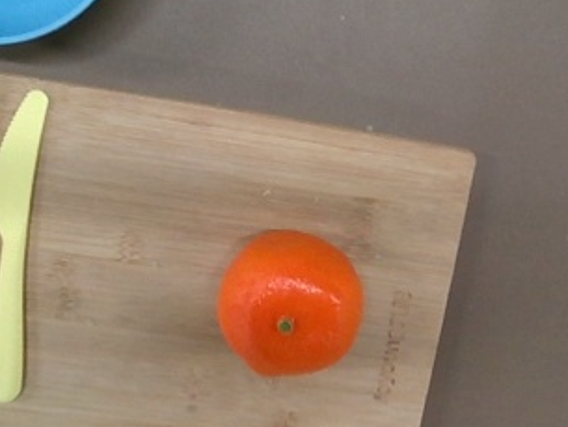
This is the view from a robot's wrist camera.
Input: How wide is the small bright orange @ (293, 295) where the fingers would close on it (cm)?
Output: Measured across, the small bright orange @ (293, 295) comes to 7.1 cm.
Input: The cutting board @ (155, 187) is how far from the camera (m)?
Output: From the viewpoint of this photo, the cutting board @ (155, 187) is 0.386 m away.
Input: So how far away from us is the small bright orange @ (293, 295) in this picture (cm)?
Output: From the viewpoint of this photo, the small bright orange @ (293, 295) is 34.6 cm away.
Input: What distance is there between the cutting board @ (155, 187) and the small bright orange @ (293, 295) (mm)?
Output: Between the cutting board @ (155, 187) and the small bright orange @ (293, 295), the distance is 101 mm.
